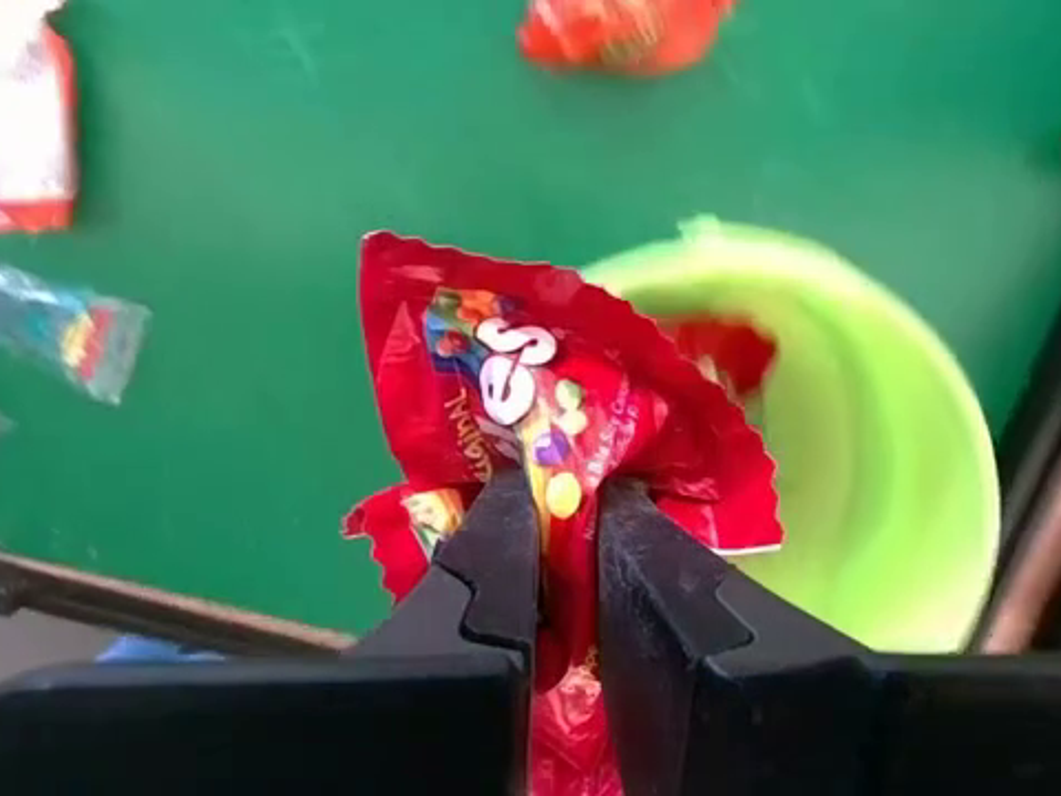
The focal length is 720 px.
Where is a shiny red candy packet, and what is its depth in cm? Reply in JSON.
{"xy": [635, 36], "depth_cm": 23.7}
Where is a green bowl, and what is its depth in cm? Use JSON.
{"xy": [865, 416], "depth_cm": 21.4}
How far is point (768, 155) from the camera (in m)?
0.265
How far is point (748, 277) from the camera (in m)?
0.165
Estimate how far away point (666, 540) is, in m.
0.082
